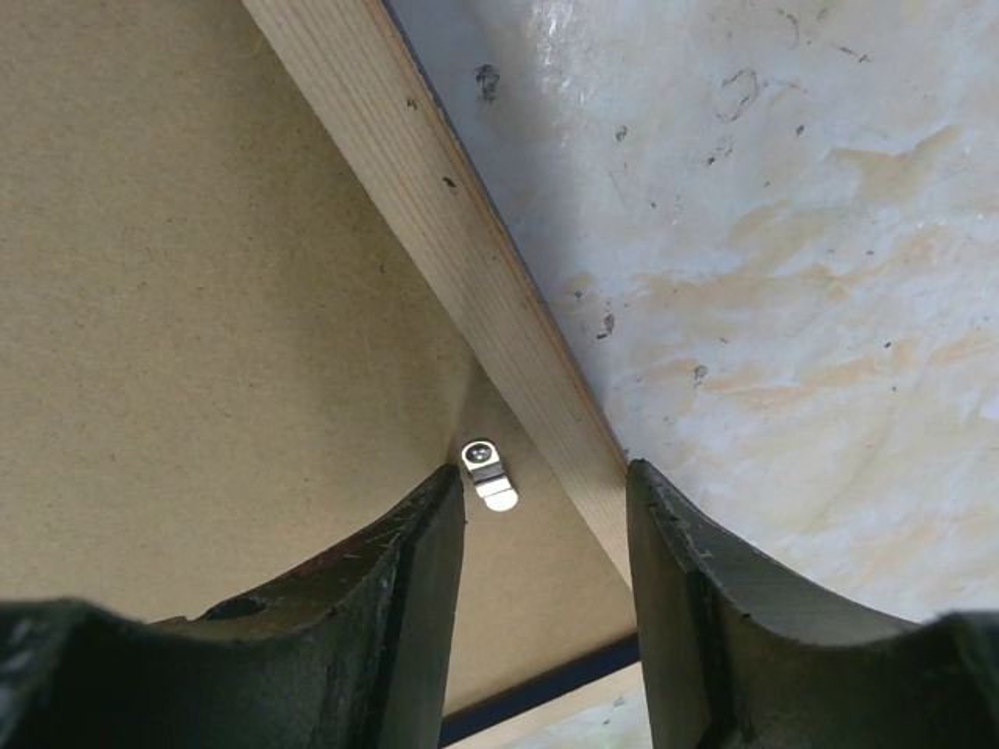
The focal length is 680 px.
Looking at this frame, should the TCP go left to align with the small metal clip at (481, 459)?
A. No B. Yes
B
